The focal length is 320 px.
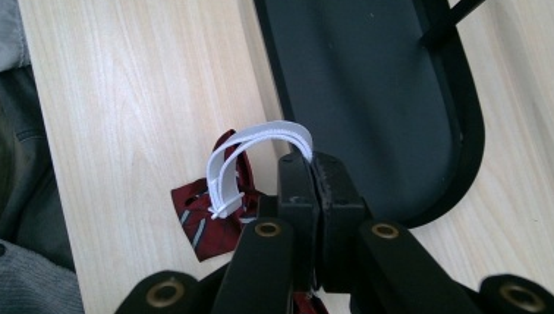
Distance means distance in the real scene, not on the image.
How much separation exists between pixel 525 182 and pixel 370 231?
290mm

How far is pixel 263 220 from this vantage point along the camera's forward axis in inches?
2.99

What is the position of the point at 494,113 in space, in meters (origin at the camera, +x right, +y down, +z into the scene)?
(0.196, -0.039, 0.286)

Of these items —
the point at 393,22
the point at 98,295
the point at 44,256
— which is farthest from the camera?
the point at 44,256

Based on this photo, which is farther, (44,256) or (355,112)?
(44,256)

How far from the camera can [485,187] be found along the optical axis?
280 mm

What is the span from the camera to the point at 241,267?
0.060 metres

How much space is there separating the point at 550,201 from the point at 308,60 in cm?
24.8

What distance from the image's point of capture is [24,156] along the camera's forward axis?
34.7cm

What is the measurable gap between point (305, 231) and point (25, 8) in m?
0.334

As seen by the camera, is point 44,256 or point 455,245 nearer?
point 455,245

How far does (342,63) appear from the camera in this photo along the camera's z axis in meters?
0.279

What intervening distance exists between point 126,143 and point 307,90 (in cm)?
16.1

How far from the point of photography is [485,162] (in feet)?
0.925

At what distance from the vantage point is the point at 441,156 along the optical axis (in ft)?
0.912

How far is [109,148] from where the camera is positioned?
0.877ft

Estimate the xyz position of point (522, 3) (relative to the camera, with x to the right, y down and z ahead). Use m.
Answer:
(0.229, -0.143, 0.296)

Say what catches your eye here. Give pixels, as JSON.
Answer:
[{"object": "bow tie", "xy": [204, 213]}, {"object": "band", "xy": [230, 191]}]
